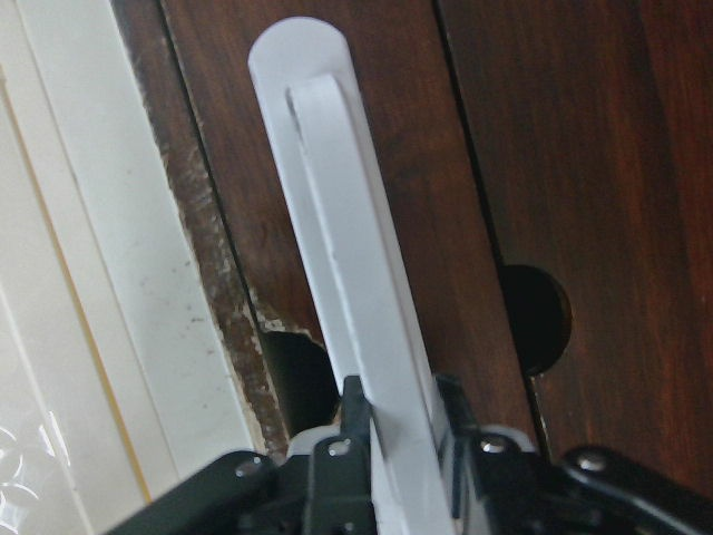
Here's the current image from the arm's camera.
Query: Depth estimate for the spot at pixel (165, 67), please. Report lengths in centimetres. Just the number.
Result: 15.6
Query: Where along the depth axis is the spot at pixel (310, 309), counting from the camera in centimetres? Just the number.
Result: 16.4
Query: What's nearer the camera in this picture, the spot at pixel (223, 397) or the spot at pixel (290, 60)?
Result: spot at pixel (290, 60)
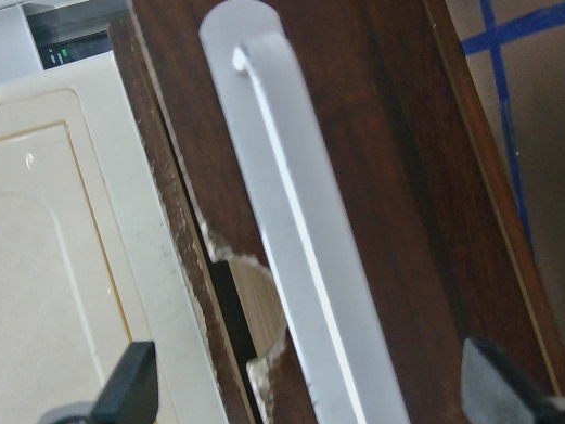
Query: Depth estimate for the spot at pixel (36, 88), please. Report lengths in centimetres. Just the number.
Result: 29.8
Query: Where along the depth axis is the spot at pixel (89, 398), counting from the camera in centimetres? Just the number.
Result: 28.5
Query: What's nearer the camera in this picture, the spot at pixel (500, 368) or the spot at pixel (26, 377)?
Result: spot at pixel (500, 368)
